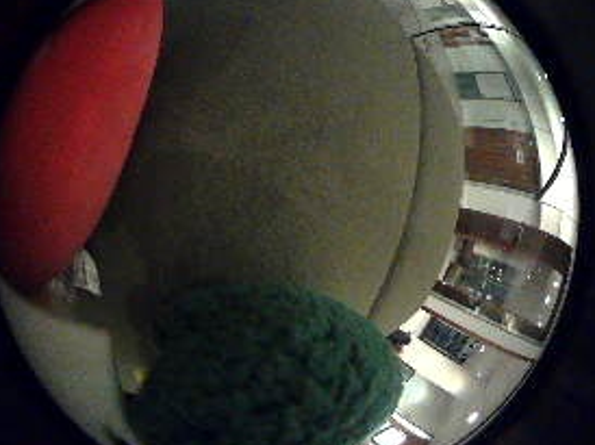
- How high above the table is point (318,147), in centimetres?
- It's 0.0 cm up.
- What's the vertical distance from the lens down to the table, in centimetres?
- The camera is at 8.5 cm.
